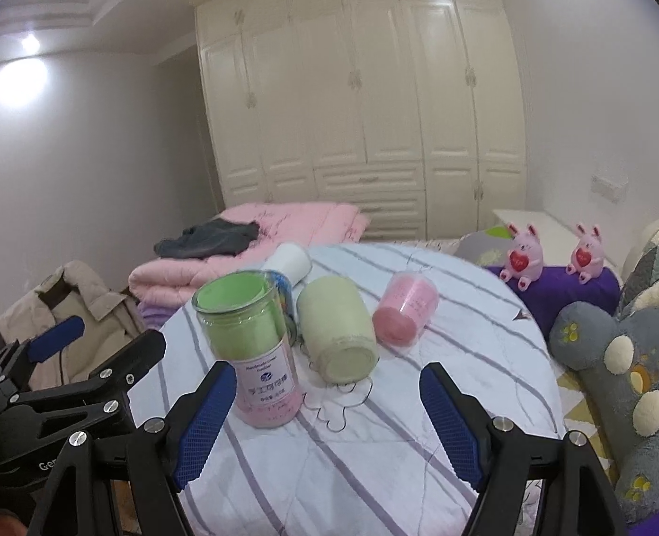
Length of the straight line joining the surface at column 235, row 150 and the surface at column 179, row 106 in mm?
1638 mm
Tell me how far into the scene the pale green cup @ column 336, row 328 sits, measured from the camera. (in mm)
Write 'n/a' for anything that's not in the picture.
263 mm
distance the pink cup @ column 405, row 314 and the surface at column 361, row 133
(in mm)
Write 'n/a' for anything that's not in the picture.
1850 mm
